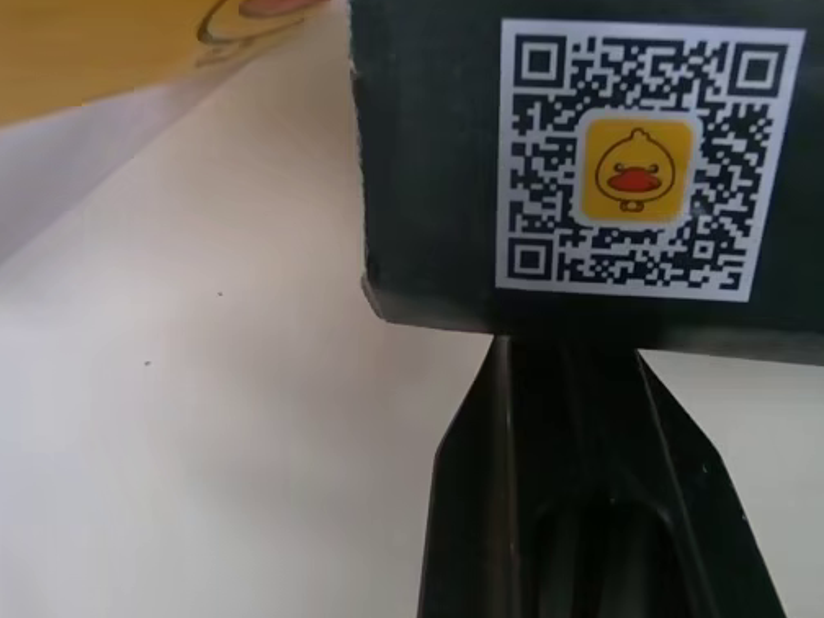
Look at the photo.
What's the camera depth reading for the white QR code label at 643,129 in meters? Use a full sentence.
From the viewpoint of this photo, the white QR code label at 643,129 is 0.055 meters away.
will need to grip the white QR code label at 643,129, how wide is it
Give it in meters. Use a full sentence.
Measured across, the white QR code label at 643,129 comes to 0.024 meters.
